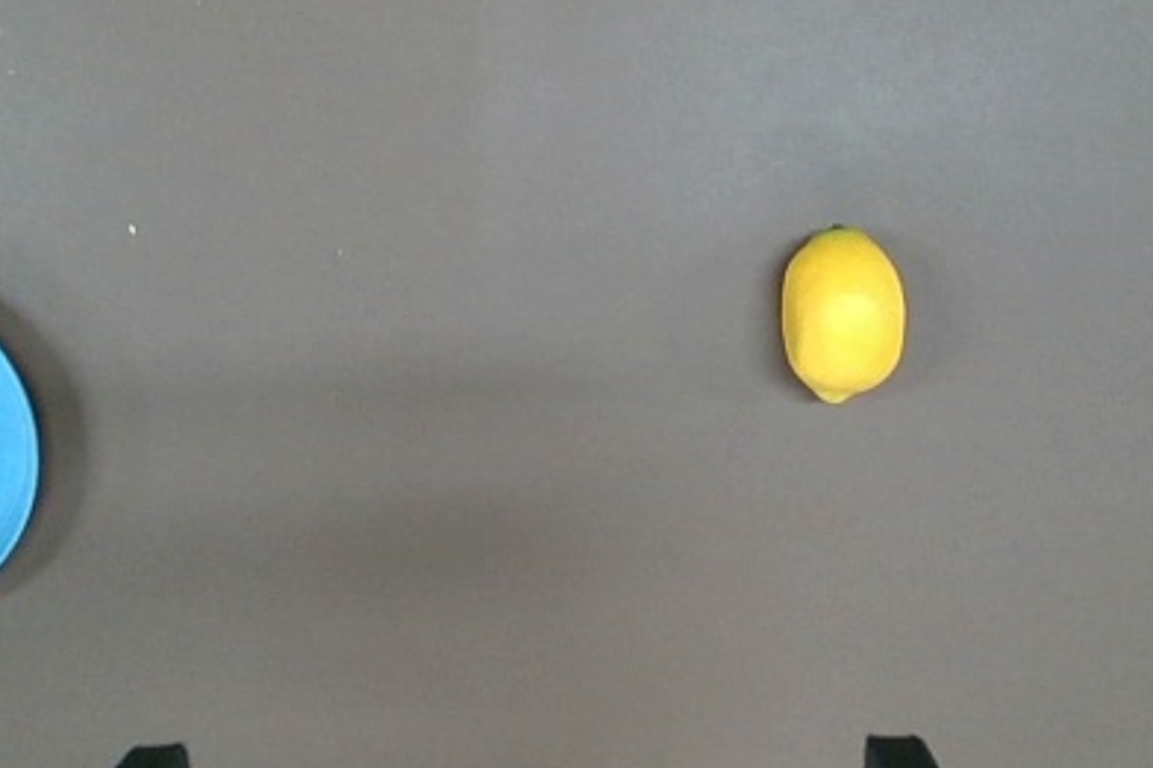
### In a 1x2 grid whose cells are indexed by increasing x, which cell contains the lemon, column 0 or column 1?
Column 1

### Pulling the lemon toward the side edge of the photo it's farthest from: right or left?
Left

